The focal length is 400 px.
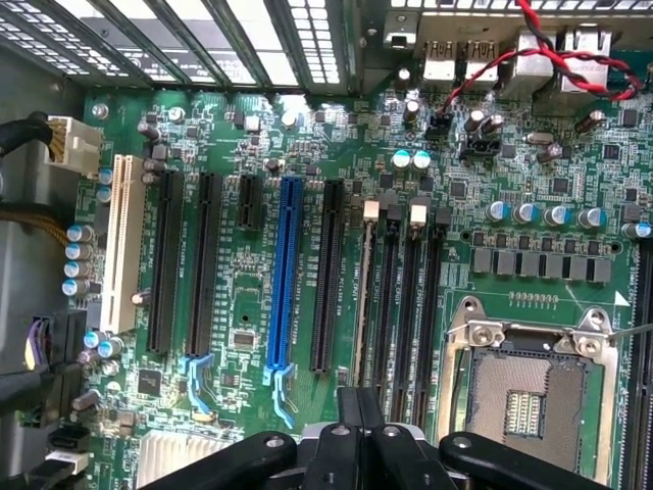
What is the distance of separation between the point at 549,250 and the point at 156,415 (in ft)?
0.68

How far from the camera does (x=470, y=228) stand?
18.8 cm

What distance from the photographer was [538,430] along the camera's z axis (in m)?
0.18

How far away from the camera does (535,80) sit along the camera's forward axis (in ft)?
0.54

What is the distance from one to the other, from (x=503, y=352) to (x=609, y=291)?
0.06 m

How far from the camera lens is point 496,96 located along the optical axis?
18.6 centimetres

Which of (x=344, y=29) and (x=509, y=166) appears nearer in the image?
(x=344, y=29)

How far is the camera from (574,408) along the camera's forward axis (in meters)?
0.18

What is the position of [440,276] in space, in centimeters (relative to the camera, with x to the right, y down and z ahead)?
(5.4, 1.2, 18.8)

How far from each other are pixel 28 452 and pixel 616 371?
288 mm

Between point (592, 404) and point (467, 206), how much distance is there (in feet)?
0.35

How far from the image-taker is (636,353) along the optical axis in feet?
0.59

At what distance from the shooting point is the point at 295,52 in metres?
0.16

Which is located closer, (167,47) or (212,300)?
(167,47)

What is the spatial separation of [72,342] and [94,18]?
147mm

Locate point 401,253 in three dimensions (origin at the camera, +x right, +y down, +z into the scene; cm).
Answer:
(3.6, 0.2, 19.1)

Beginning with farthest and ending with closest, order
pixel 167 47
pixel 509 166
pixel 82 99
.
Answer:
pixel 82 99 > pixel 509 166 > pixel 167 47

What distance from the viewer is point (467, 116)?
189 mm

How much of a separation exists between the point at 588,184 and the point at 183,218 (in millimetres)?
194

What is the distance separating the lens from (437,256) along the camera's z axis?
18.7cm

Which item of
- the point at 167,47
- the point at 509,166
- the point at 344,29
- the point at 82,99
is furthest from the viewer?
the point at 82,99

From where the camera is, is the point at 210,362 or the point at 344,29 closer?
the point at 344,29

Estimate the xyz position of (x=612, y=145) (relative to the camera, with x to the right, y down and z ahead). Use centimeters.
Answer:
(13.1, -4.7, 18.1)
